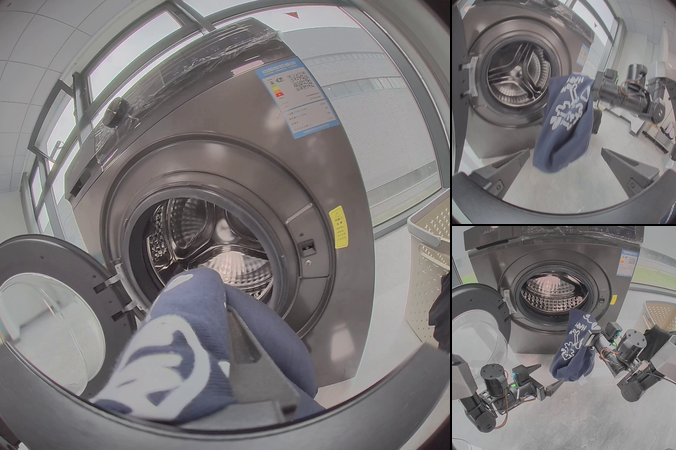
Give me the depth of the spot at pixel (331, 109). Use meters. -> 0.139 metres.
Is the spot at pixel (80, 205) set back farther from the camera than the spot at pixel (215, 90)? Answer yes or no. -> Yes.
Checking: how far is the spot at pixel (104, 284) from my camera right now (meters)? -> 0.268 metres.
